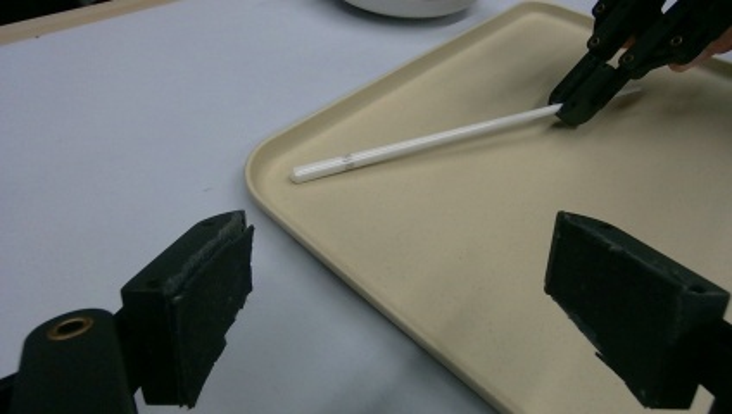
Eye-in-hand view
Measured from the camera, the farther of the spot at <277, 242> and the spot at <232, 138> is the spot at <232, 138>.
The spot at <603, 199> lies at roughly 21.5 cm from the camera.
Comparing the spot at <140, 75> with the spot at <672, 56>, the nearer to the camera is the spot at <672, 56>.
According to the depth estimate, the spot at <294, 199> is 20.1 cm from the camera.
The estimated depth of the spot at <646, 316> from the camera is 7.0 cm.
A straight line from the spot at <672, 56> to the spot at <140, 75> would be 34.7 cm long.
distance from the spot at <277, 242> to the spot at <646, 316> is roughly 15.1 cm
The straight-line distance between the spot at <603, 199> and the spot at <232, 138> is 22.6 cm.
